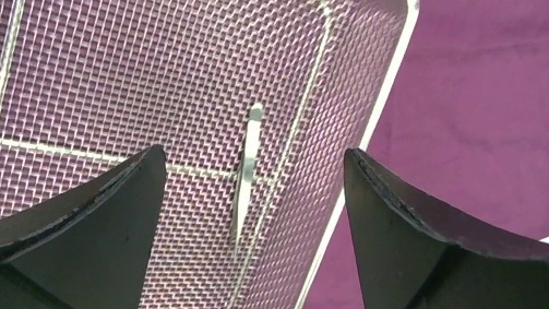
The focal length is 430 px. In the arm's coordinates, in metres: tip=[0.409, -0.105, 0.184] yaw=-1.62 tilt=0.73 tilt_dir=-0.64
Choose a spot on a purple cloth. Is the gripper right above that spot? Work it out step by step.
Purple cloth: at (502, 118)
Spot straight below the gripper: (157, 67)
Gap right in the picture ≈ 0.381 m
Gap up in the picture ≈ -0.092 m
Picture right, in the arm's axes = (cos(yaw), sin(yaw)) = (cos(-1.62), sin(-1.62)) = (-0.049, -0.999)
Picture up, in the arm's axes = (-sin(yaw), cos(yaw)) = (0.999, -0.049)
Move = gap right × picture right + gap up × picture up = 0.381 × (-0.049, -0.999) + (-0.092) × (0.999, -0.049) = (-0.111, -0.376) m
Target = tip + move = (0.409, -0.105) + (-0.111, -0.376) = (0.298, -0.481) m
Length of the move = √((-0.111)² + (-0.376)²) = 0.392 m
Lined up (within 0.02 m)? 0.392 ≥ 0.02, so no
